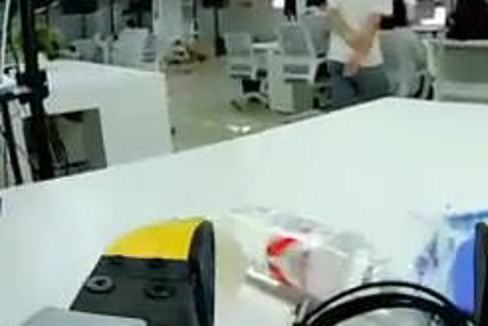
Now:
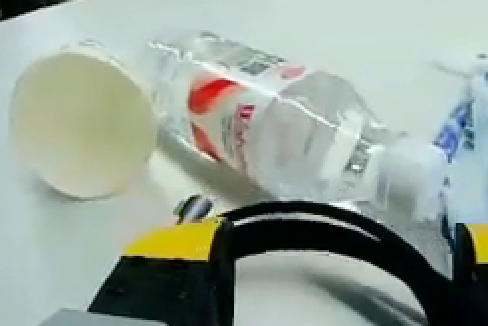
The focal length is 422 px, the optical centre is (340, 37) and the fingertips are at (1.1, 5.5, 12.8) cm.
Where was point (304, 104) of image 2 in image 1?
[337, 249]
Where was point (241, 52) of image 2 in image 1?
[292, 220]
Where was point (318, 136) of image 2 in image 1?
[346, 265]
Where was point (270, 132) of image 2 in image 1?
[320, 265]
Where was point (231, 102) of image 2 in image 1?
[295, 250]
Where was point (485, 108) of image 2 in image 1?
[445, 242]
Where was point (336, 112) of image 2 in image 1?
[355, 251]
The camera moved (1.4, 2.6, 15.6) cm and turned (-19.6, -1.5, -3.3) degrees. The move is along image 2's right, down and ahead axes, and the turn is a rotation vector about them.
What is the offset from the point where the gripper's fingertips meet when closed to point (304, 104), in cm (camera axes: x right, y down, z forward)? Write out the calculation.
In image 1: (337, 249)
Lens distortion: too large to triangulate
Depth ≈ 17.2 cm
Right of the camera = (x − centre x) × depth / focal length = (304 − 340) × 17.2 / 422 = -1.5 cm
Down from the camera = (y − centre y) × depth / focal length = (104 − 37) × 17.2 / 422 = 2.7 cm
Offset = (right, down, depth) − fingertips = (-1.5, 2.7, 17.2) − (1.1, 5.5, 12.8) = (-2.6, -2.8, 4.4) cm
Between the fingers? no
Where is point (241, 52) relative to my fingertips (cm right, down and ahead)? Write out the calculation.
In image 1: (292, 220)
Lens distortion: too large to triangulate
Depth ≈ 20.9 cm
Right of the camera ≈ -5.1 cm
Down from the camera ≈ 0.8 cm
Offset = (right, down, depth) − fingertips = (-5.1, 0.8, 20.9) − (1.1, 5.5, 12.8) = (-6.2, -4.7, 8.1) cm
Between the fingers? no
